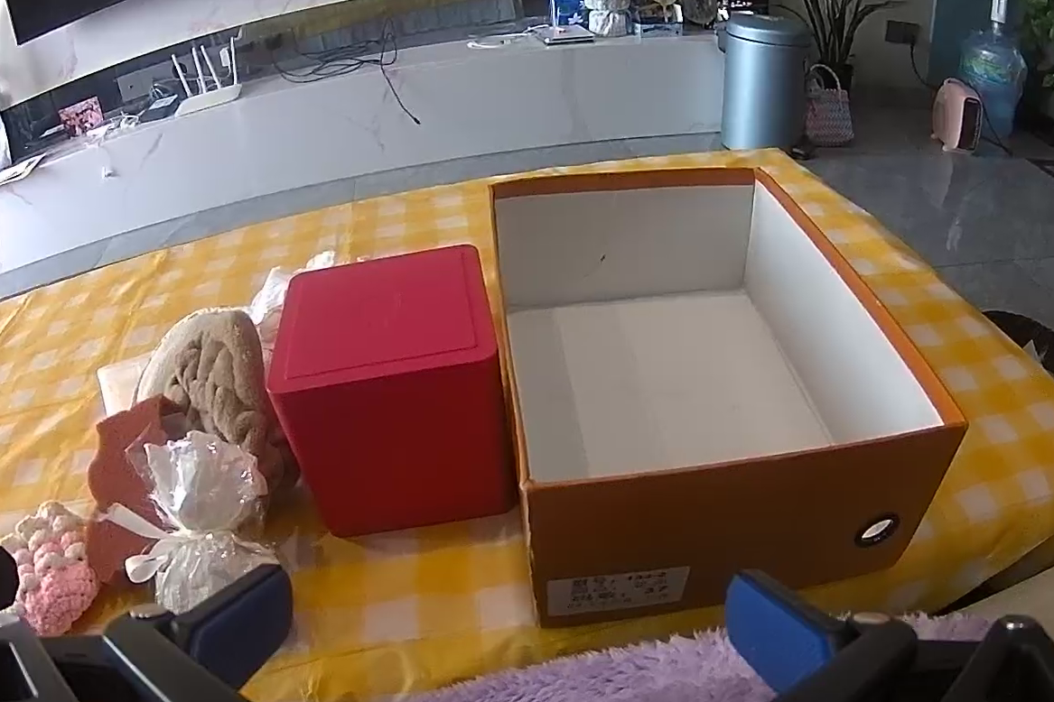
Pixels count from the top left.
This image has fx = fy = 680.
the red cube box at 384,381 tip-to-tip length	16cm.
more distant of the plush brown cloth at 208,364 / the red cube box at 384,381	The plush brown cloth.
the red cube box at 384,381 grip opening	11cm.
